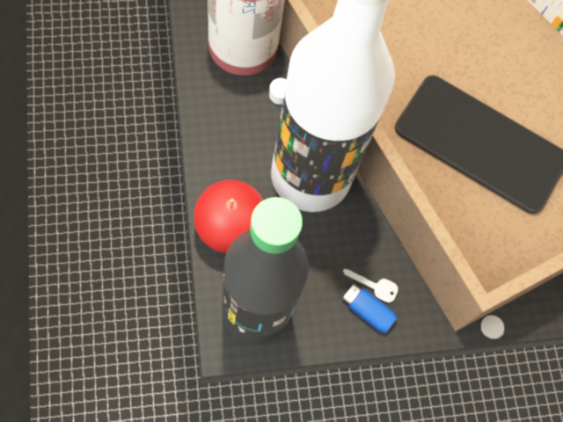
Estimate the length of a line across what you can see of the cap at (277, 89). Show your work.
Physical size ≈ 2.3 cm
Edges: (275, 102), (279, 79)
Size in the image = √((279 - 275)² + (102 - 79)²) = 23 px
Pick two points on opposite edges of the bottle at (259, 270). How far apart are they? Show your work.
Physical size ≈ 5.7 cm
Edges: (224, 269), (307, 273)
Size in the image = √((307 - 224)² + (273 - 269)²) = 83 px
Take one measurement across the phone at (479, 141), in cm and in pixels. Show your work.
Physical size ≈ 15.9 cm
Edges: (410, 100), (554, 186)
Size in the image = √((554 - 410)² + (186 - 100)²) = 168 px
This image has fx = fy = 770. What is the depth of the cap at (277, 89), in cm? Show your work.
Distance from the camera = focal length × physical size / size in the image = 770 × 2.3 / 23 = 77.0 cm
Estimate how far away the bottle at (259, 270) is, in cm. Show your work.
Distance from the camera = focal length × physical size / size in the image = 770 × 5.7 / 83 = 52.9 cm
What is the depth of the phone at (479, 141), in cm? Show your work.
Distance from the camera = focal length × physical size / size in the image = 770 × 15.9 / 168 = 72.9 cm
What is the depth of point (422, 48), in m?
0.782
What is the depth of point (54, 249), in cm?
148.6
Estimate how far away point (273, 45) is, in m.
0.732
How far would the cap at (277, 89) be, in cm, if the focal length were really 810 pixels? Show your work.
Distance from the camera = focal length × physical size / size in the image = 810 × 2.3 / 23 = 81.0 cm
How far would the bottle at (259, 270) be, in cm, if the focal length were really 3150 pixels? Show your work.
Distance from the camera = focal length × physical size / size in the image = 3150 × 5.7 / 83 = 216.3 cm
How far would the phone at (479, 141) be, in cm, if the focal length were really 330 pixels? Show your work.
Distance from the camera = focal length × physical size / size in the image = 330 × 15.9 / 168 = 31.2 cm
